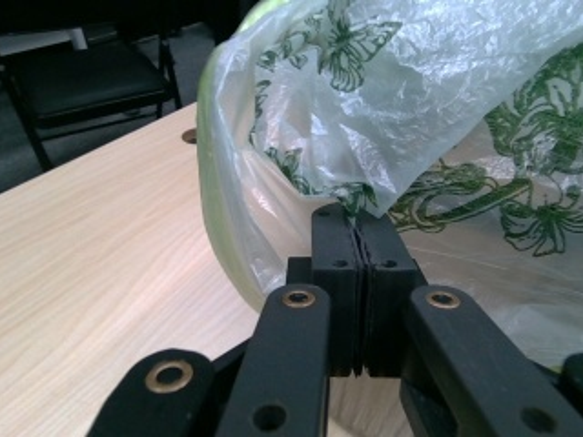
pixel (175, 90) / pixel (71, 106) distance (inches)	11.8
measured depth of pixel (478, 170) (inches)	4.5
depth at pixel (71, 106) (inches)	44.1
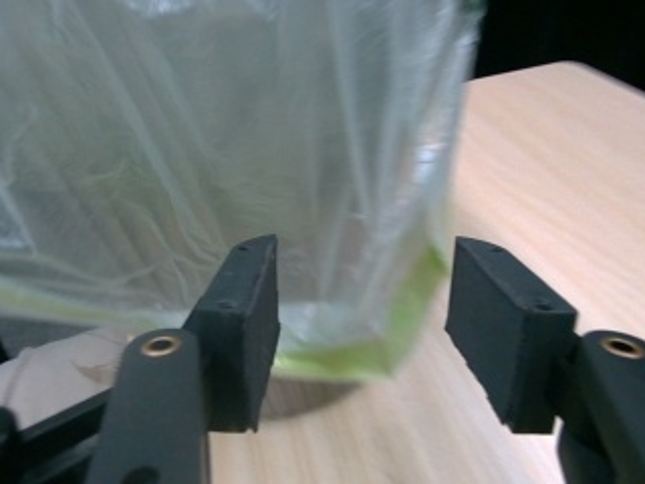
pixel (15, 390) / pixel (635, 251) distance (inches)	20.8
measured depth of pixel (571, 21) (inches)	54.6
depth at pixel (581, 263) (inches)	13.0
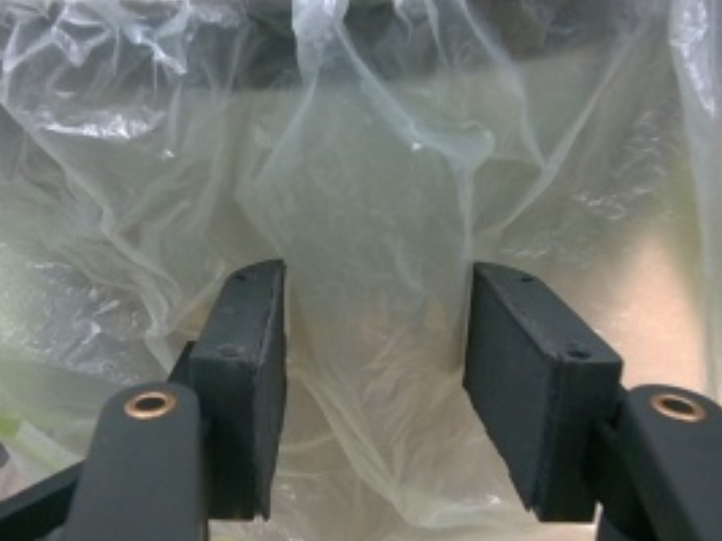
pixel (658, 217) / pixel (609, 390) distance (inches)	2.4
measured depth of pixel (320, 133) (inches)	3.8
depth at pixel (525, 87) (inches)	3.9
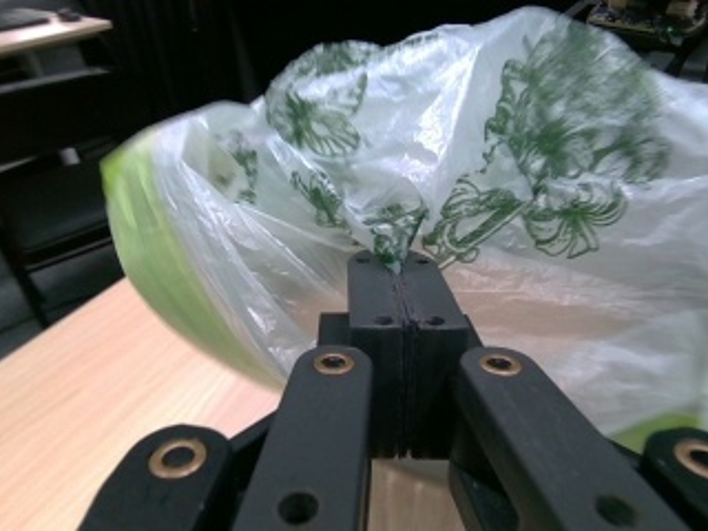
pixel (472, 211) / pixel (492, 494) distance (inches)	2.7
measured depth of pixel (286, 317) (inches)	5.3
depth at pixel (487, 144) (inches)	4.8
